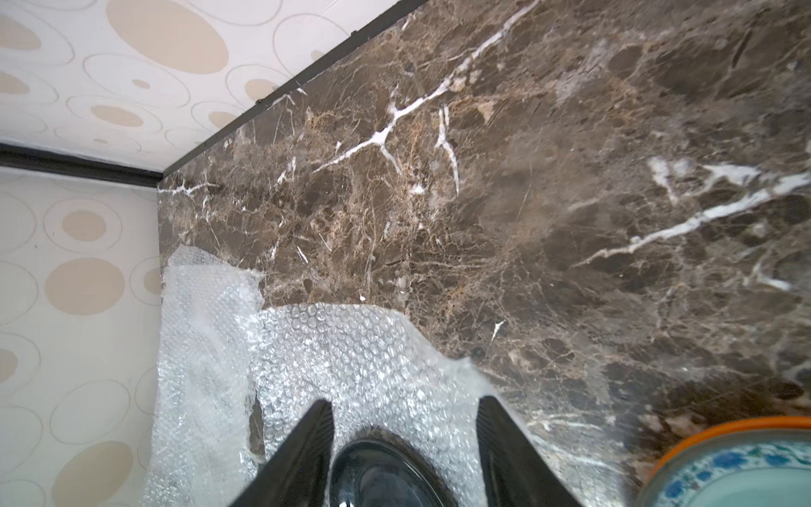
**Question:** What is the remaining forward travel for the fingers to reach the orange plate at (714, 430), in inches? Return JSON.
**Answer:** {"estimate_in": 1.1}

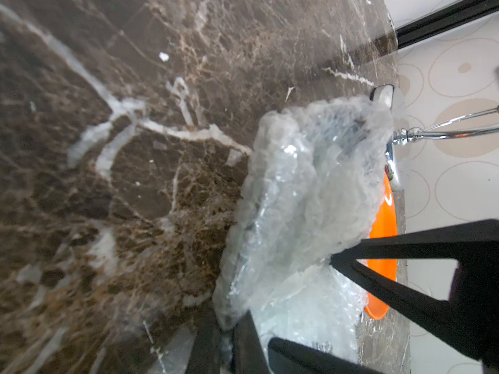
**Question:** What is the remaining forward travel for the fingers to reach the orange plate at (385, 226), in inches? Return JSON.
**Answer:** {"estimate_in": 6.7}

